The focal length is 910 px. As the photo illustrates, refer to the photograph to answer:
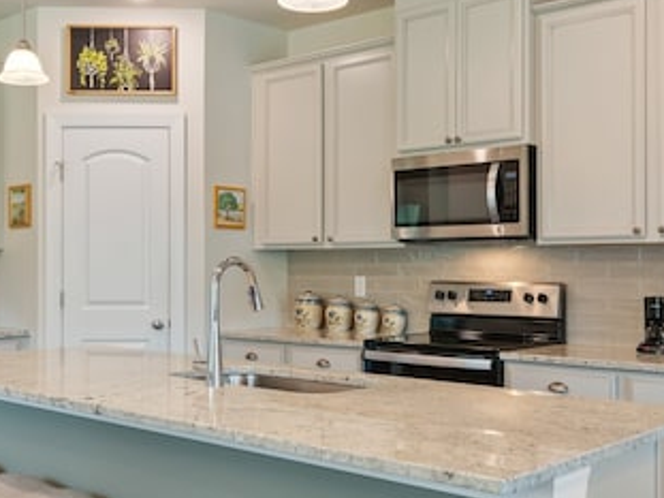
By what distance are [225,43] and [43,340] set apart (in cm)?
194

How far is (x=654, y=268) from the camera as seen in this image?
4.03 m

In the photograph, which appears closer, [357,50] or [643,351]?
[643,351]

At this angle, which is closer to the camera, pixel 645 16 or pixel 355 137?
pixel 645 16

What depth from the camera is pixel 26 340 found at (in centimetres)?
499

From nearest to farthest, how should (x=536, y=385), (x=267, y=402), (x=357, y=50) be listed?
(x=267, y=402) < (x=536, y=385) < (x=357, y=50)

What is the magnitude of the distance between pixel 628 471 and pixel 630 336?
84.6 inches

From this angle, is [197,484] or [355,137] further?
[355,137]

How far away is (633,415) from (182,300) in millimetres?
3243

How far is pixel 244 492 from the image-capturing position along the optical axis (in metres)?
2.28

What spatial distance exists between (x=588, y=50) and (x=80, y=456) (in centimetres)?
264

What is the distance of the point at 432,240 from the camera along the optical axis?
4.38 meters

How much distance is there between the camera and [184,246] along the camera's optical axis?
5002 mm

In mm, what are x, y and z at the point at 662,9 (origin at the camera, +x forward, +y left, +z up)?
(3695, -1318, 954)

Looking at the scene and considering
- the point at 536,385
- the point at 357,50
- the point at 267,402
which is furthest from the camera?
the point at 357,50

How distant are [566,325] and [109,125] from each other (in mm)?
2637

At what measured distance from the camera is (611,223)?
12.7ft

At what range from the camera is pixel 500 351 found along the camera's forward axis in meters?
3.85

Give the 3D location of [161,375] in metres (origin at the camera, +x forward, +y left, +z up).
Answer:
(2.73, 0.52, -0.38)

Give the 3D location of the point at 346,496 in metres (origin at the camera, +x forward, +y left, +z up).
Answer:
(2.05, -0.03, -0.56)

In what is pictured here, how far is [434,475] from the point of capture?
5.08 ft

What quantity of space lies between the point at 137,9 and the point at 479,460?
13.2ft

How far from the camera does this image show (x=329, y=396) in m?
2.40
